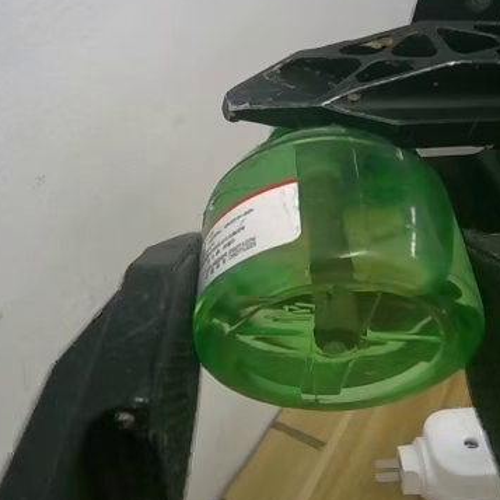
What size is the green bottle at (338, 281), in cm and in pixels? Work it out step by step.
Physical size: about 4.5 cm
Edge pixels: (338, 128), (338, 408)
Size in pixels = 408 - 128 = 280 px
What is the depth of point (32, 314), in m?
0.267
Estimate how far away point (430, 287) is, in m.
0.070
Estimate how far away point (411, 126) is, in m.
0.088
